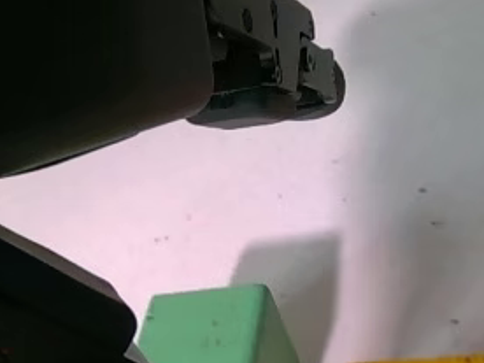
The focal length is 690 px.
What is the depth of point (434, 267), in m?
0.280
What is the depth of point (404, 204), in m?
0.308
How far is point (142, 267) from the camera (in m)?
0.350
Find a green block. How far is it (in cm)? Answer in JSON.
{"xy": [221, 341], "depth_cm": 22.7}
